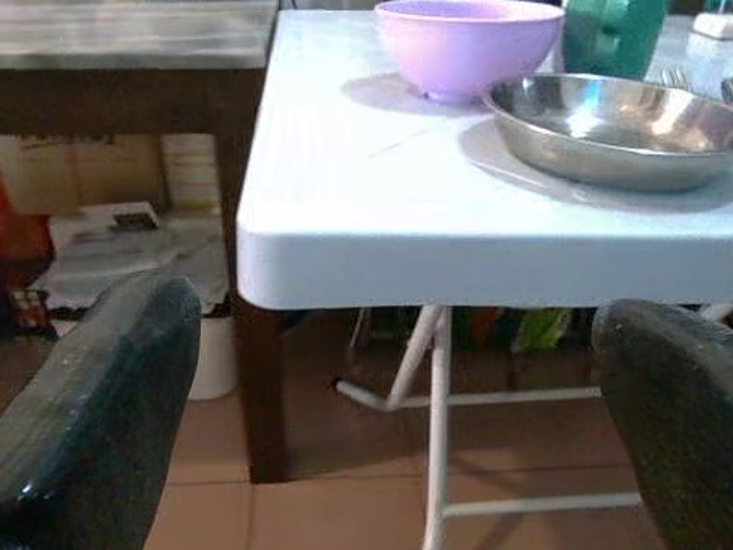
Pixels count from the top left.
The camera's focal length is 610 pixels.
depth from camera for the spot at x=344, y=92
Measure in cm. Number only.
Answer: 49.1
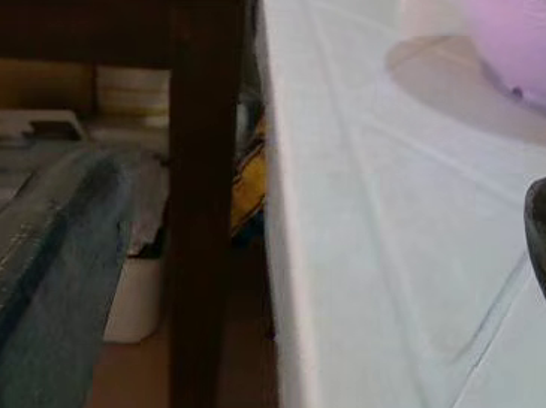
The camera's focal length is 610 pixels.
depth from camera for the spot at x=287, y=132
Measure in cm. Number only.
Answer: 25.8
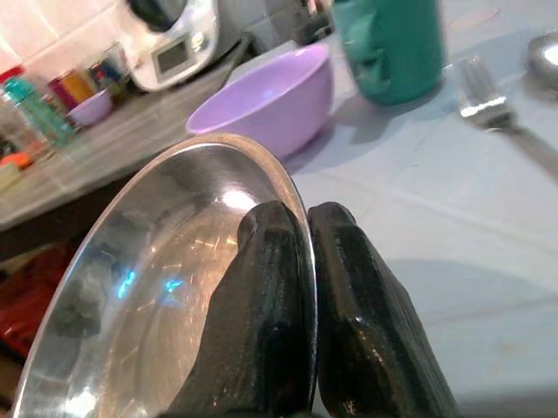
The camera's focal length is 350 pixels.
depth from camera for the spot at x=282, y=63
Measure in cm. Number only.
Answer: 34.4
